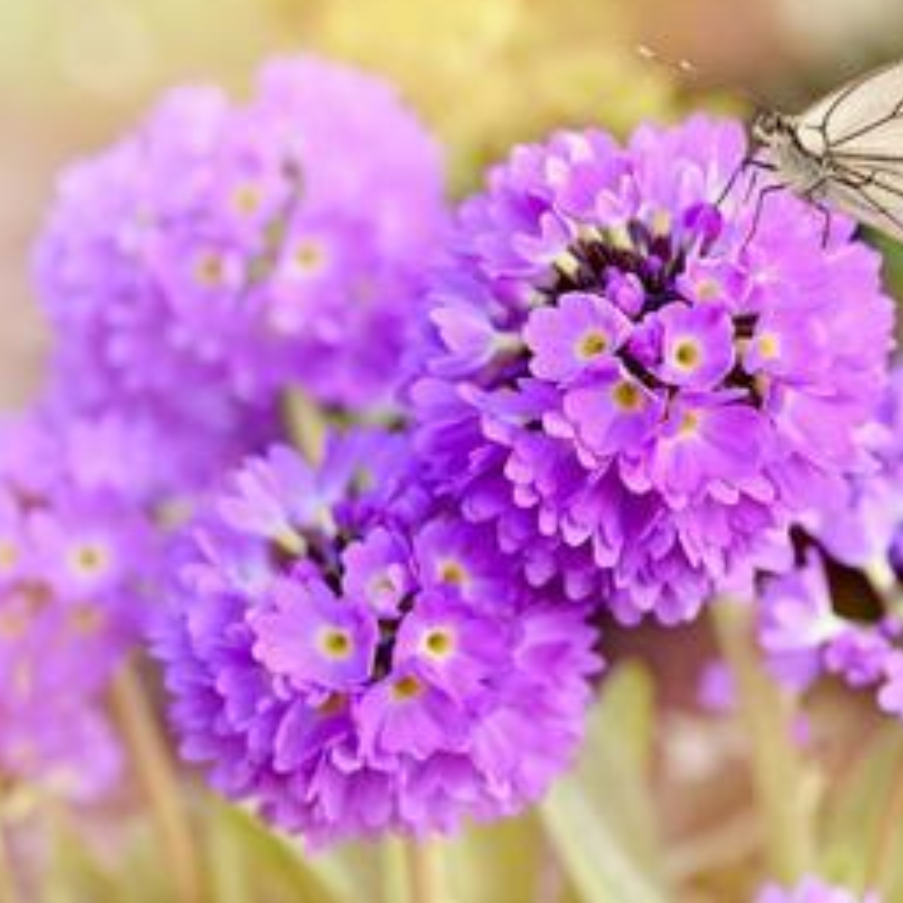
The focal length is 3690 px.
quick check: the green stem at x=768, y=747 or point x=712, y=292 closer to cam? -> point x=712, y=292
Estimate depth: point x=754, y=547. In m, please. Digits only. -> 0.415
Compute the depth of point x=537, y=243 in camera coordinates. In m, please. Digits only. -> 0.417
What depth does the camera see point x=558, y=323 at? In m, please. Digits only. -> 0.410
